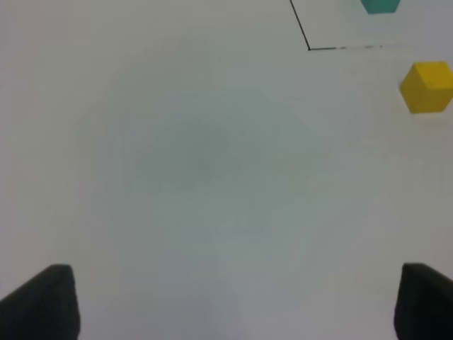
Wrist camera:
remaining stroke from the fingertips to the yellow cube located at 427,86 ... 355 millimetres.
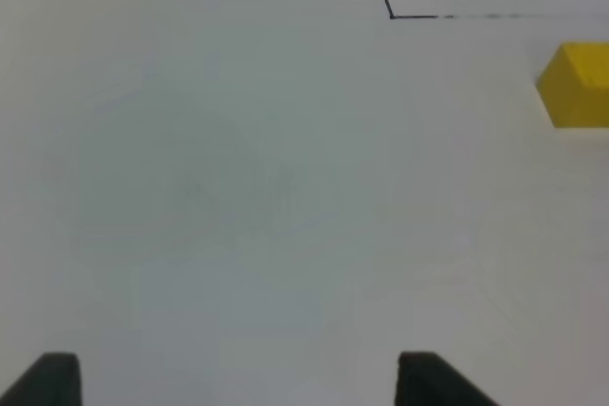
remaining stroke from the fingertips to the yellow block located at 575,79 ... 358 millimetres.
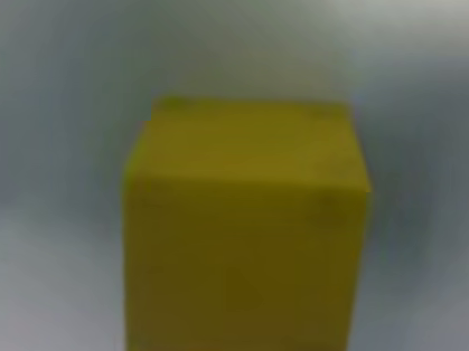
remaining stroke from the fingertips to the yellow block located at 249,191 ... 9 millimetres.
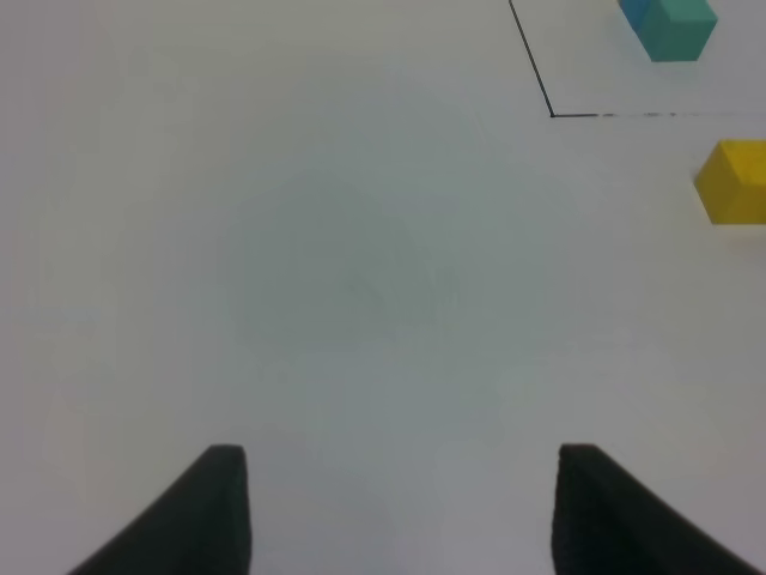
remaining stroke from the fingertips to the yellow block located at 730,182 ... 360 millimetres.
